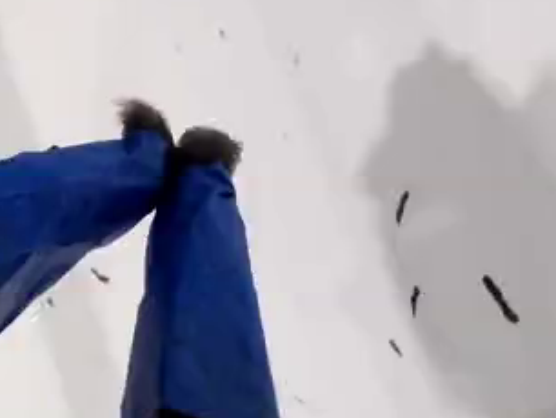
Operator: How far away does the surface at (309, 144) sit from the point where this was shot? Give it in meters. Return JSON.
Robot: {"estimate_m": 0.313}
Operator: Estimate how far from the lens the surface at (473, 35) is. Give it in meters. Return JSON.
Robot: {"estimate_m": 0.284}
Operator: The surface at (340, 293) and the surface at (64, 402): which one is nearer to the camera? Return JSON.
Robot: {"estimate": "surface at (340, 293)"}
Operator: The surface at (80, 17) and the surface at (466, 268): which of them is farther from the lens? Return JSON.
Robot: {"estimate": "surface at (80, 17)"}
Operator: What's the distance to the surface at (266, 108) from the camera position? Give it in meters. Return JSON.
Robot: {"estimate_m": 0.323}
